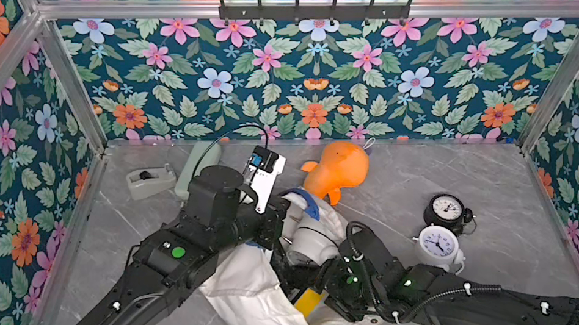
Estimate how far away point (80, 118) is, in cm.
117.3
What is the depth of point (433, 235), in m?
1.01
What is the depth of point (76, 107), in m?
1.15
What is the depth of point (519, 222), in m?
1.06
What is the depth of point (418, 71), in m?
1.10
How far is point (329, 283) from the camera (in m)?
0.77
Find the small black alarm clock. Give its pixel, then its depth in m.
(446, 210), 1.051 m
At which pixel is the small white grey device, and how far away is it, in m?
(139, 181), 1.096 m
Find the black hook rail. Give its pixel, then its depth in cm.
(372, 11), 93.6 cm
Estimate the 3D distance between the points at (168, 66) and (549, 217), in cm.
102.0
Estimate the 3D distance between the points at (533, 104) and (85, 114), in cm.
117.0
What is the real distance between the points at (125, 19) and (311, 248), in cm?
64.6
